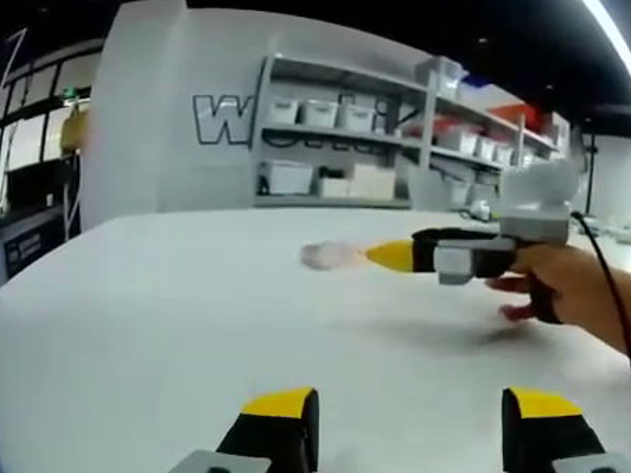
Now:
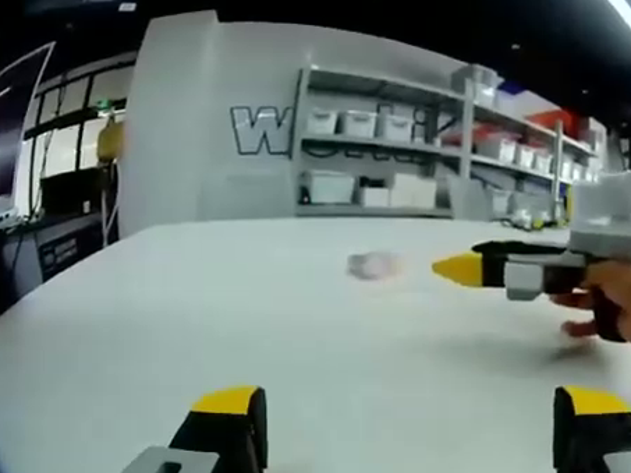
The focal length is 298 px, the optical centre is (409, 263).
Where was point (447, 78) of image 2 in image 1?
[411, 70]
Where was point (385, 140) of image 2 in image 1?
[345, 130]
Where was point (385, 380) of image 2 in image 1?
[337, 366]
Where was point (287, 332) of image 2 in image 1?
[244, 322]
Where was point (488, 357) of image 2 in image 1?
[439, 344]
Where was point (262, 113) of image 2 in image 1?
[224, 102]
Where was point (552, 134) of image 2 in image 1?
[514, 128]
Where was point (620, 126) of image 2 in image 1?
[584, 121]
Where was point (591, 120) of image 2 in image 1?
[554, 115]
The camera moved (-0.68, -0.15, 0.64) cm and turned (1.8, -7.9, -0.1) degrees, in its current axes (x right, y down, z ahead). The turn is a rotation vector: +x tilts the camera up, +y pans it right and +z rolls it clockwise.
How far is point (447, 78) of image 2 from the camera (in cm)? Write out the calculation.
Match in image 1: (411, 70)
Lens distortion: too large to triangulate
Depth: about 309.3 cm
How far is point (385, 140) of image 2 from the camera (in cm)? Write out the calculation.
Match in image 1: (345, 130)
Lens distortion: too large to triangulate
Depth: about 239.7 cm
